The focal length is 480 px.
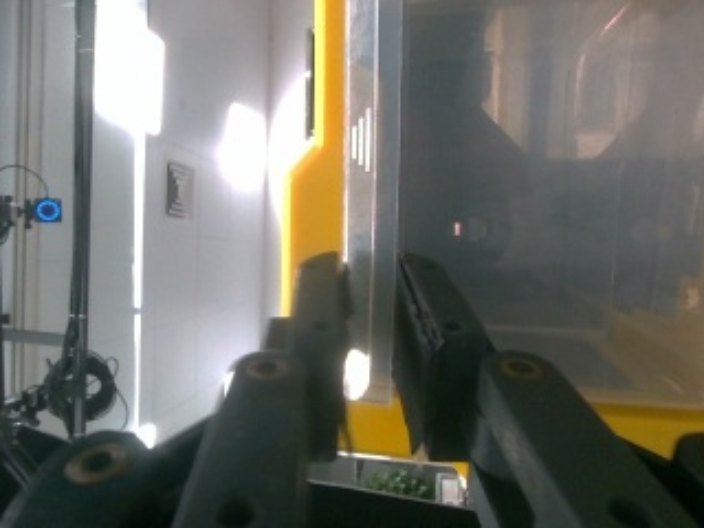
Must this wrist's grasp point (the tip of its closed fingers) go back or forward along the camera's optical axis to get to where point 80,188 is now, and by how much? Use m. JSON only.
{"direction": "forward", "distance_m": 1.463}

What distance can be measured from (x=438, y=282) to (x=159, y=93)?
318.1 cm

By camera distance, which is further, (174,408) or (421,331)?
(174,408)

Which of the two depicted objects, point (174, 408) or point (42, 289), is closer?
point (42, 289)

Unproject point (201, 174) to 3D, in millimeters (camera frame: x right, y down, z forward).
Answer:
(-1067, -629, 3307)

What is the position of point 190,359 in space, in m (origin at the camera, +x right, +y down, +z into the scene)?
(-1.141, 0.674, 3.289)

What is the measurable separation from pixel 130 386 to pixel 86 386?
1107 millimetres

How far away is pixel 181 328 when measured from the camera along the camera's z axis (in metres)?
3.19

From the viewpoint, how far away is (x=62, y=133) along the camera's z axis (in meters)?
2.09

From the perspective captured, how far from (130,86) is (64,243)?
3.343ft

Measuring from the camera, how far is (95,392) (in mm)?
1745

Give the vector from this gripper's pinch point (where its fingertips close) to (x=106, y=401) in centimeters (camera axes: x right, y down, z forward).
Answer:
(-95.3, 52.6, 166.8)

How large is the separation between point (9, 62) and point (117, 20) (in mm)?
739

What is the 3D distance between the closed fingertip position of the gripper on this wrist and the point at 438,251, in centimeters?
6.2

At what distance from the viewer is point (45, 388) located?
1.55 meters

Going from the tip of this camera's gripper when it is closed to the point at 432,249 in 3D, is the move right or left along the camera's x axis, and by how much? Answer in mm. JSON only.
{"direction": "right", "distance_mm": 26}

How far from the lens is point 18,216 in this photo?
1.34 m

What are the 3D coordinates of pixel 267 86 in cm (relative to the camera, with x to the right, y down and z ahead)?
(-71.5, -148.5, 396.0)

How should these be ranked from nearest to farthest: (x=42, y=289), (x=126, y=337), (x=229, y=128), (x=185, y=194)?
(x=42, y=289), (x=126, y=337), (x=185, y=194), (x=229, y=128)

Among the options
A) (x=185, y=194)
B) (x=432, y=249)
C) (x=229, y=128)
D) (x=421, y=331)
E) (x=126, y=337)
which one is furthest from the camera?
(x=229, y=128)

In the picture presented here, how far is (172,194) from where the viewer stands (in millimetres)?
3026

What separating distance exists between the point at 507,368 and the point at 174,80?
3349mm

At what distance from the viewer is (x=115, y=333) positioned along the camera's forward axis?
2.59 metres

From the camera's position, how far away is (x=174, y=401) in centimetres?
315.7

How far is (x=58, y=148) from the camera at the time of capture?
2084 mm

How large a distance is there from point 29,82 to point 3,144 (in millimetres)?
311
